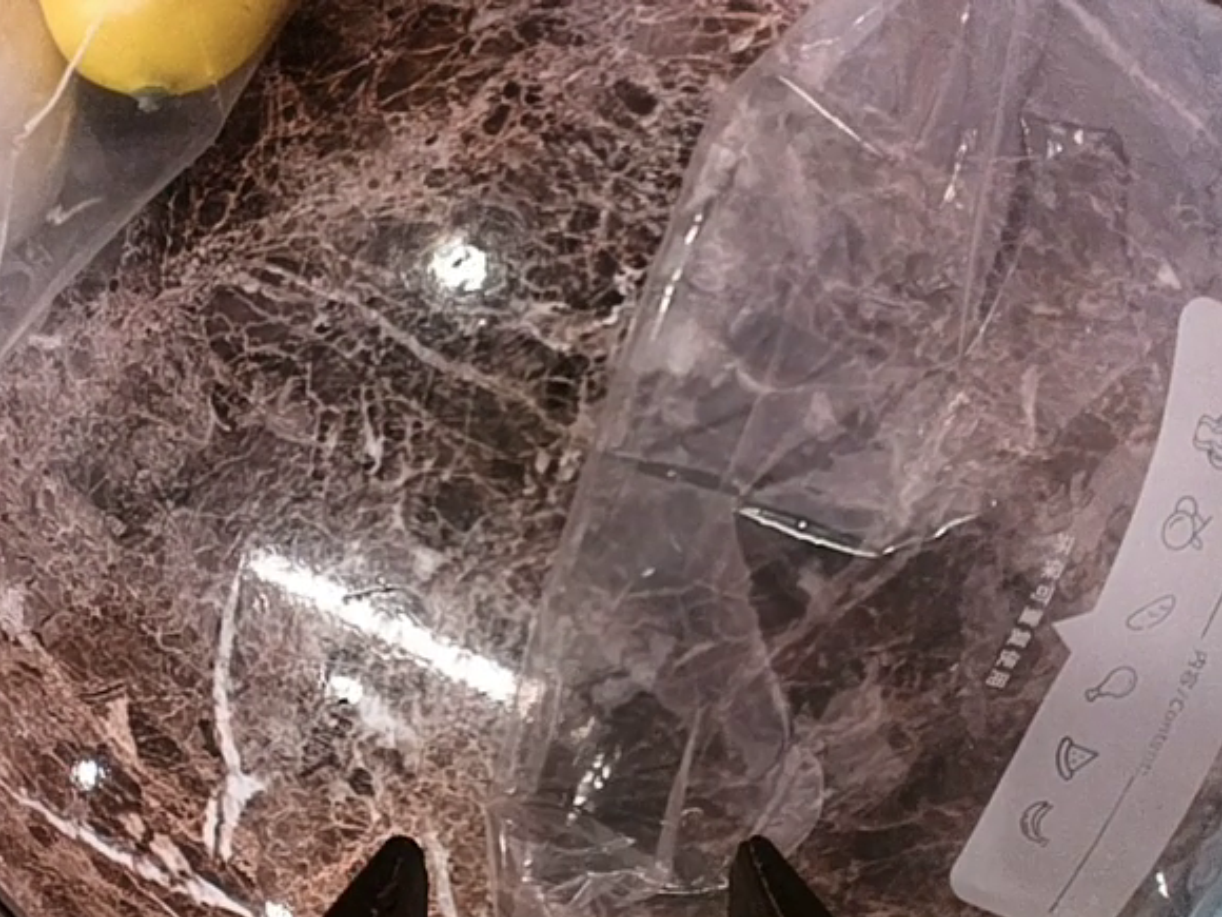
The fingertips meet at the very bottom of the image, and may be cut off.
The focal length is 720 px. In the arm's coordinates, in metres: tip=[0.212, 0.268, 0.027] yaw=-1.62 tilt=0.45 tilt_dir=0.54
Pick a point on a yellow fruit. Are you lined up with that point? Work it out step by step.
Yellow fruit: at (140, 47)
Where the gripper would land: (608, 818)
Gap right in the picture ≈ -0.066 m
Gap up in the picture ≈ 0.126 m
Picture right, in the arm's axes = (cos(yaw), sin(yaw)) = (cos(-1.62), sin(-1.62)) = (-0.049, -0.999)
Picture up, in the arm's axes = (-sin(yaw), cos(yaw)) = (0.999, -0.049)
Move = gap right * picture right + gap up * picture up = -0.066 * (-0.049, -0.999) + 0.126 * (0.999, -0.049) = (0.129, 0.060) m
Goal = tip + move = (0.212, 0.268) + (0.129, 0.060) = (0.341, 0.328) m
Distance to move = sqrt(0.129^2 + 0.060^2) = 0.142 m
Lined up (within 0.02 m)? 0.142 >= 0.02, so no
